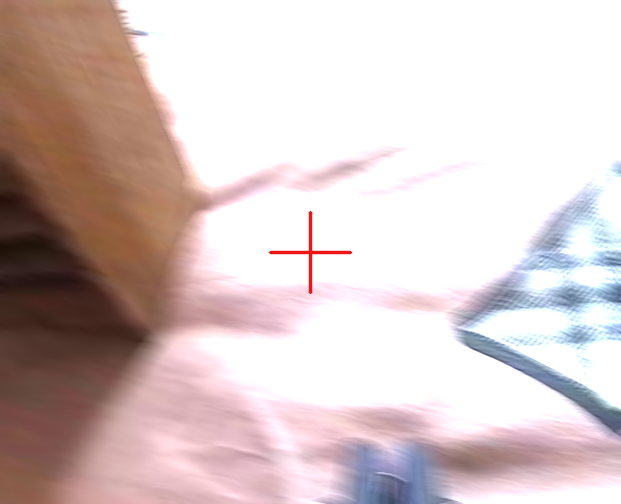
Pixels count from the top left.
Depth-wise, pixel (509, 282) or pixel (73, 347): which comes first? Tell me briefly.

Pixel (509, 282) is closer.

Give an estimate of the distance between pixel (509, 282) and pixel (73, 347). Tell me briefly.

Straight line: 0.136 m.

